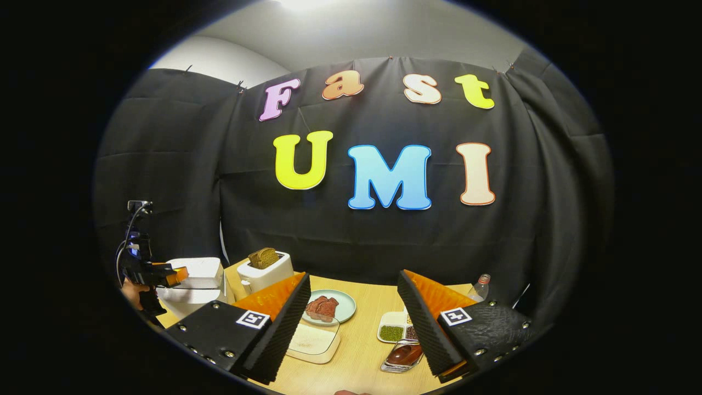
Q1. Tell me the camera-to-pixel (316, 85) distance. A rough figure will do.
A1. 757 millimeters

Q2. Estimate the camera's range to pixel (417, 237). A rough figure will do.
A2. 671 millimeters

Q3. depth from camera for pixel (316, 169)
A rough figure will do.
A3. 749 millimeters

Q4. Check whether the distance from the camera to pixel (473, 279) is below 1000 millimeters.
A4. yes

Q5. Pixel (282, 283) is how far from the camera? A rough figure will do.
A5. 114 millimeters

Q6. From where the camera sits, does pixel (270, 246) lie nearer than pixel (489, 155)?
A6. no

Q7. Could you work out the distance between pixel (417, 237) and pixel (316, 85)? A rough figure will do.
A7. 997 millimeters

